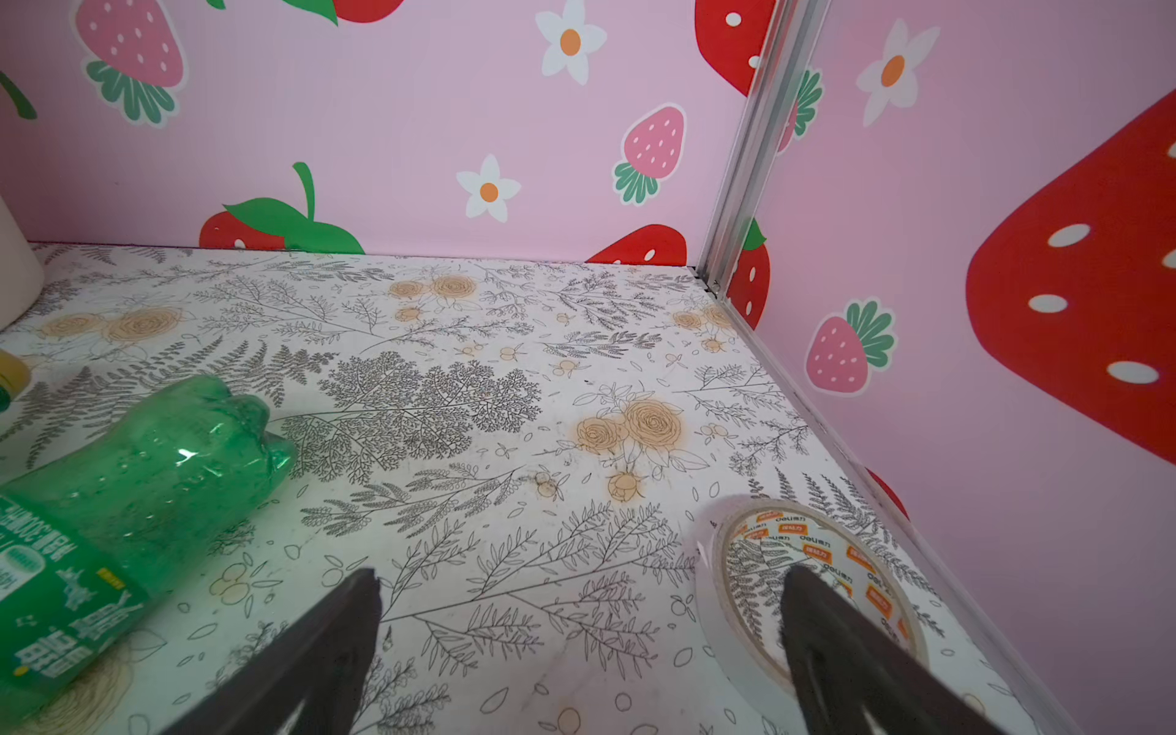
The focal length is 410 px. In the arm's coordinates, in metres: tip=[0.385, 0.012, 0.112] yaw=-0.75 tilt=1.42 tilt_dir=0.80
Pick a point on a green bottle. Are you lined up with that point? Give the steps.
Green bottle: at (112, 519)
Where the gripper would land if lowered straight down: below the image
Offset right in the image ≈ -0.158 m
Offset up in the image ≈ 0.042 m
Image right, in the arm's axes = (cos(yaw), sin(yaw)) = (cos(-0.75), sin(-0.75)) = (0.732, -0.682)
Image up, in the arm's axes = (-sin(yaw), cos(yaw)) = (0.682, 0.732)
Move = offset right × image right + offset up × image up = -0.158 × (0.732, -0.682) + 0.042 × (0.682, 0.732) = (-0.087, 0.139) m
Goal = tip + move = (0.385, 0.012) + (-0.087, 0.139) = (0.298, 0.151) m
Distance to move = √((-0.087)² + 0.139²) = 0.164 m
Lined up (within 0.02 m)? 0.164 ≥ 0.02, so no
